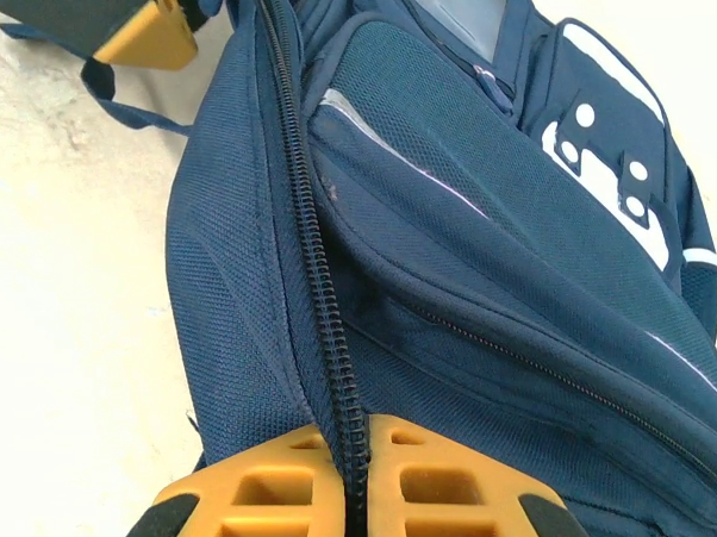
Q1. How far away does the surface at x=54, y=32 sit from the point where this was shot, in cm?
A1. It's about 17.8 centimetres away.

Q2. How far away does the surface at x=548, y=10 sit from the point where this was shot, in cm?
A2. 44.6 centimetres or so.

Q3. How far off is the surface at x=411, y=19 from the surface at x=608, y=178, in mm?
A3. roughly 162 millimetres

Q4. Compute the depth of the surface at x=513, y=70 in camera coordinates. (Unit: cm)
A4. Its depth is about 30.4 centimetres.

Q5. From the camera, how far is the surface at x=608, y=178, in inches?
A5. Roughly 12.1 inches from the viewpoint.

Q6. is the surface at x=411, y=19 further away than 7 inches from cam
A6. Yes

